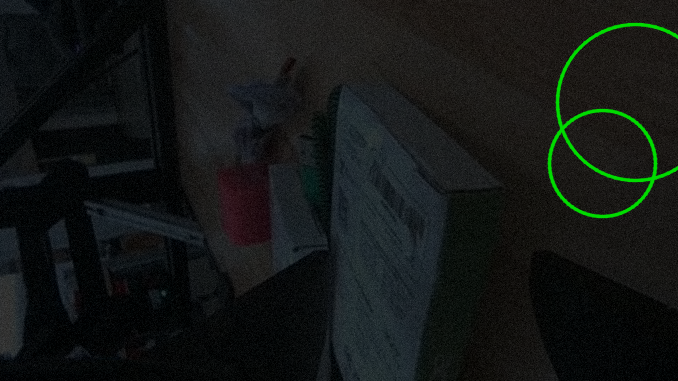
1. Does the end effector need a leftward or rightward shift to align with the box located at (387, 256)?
left
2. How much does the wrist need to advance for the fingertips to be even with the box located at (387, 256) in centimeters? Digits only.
1.7
